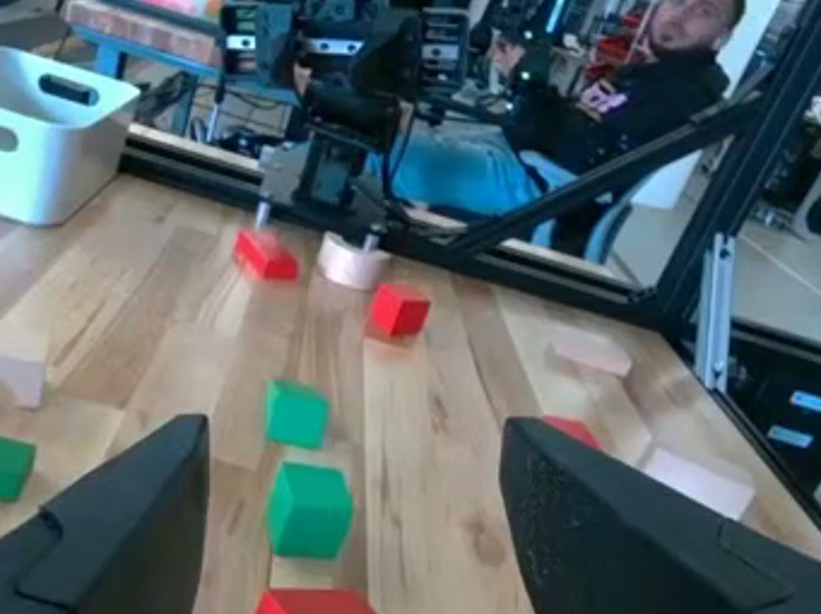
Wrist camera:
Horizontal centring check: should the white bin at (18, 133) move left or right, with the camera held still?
Right.
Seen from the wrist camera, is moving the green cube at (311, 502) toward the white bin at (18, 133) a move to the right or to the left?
Left.
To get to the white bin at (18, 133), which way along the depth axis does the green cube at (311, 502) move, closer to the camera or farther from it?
Farther.
